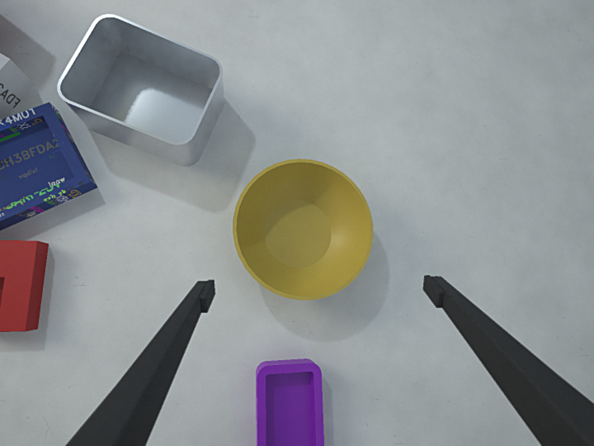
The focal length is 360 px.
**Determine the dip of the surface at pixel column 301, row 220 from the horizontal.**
0 degrees

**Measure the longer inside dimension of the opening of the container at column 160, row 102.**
0.102m

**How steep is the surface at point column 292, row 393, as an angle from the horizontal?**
0 degrees

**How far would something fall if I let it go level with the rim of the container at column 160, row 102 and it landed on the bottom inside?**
0.047m

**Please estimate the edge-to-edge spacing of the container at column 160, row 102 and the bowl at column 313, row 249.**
0.053m

